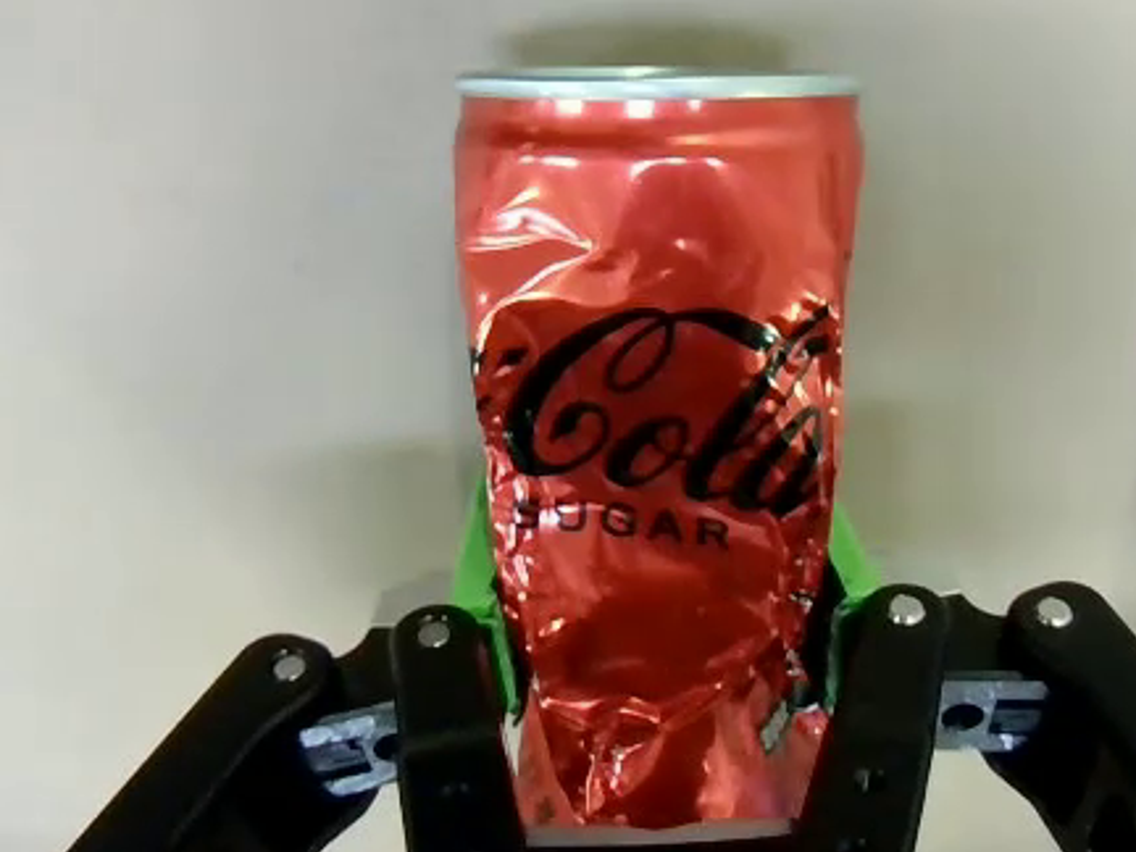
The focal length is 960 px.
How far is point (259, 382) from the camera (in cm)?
15.1
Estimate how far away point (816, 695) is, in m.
0.121
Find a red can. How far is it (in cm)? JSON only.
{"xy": [656, 216], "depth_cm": 10.0}
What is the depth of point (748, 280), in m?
0.102
